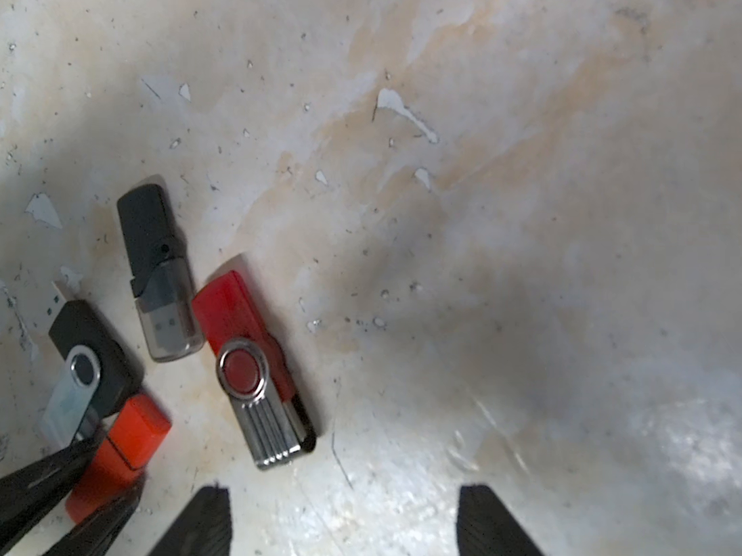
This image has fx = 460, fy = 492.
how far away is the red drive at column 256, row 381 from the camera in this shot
Roughly 0.132 meters.

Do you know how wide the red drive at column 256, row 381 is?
Roughly 0.021 meters.

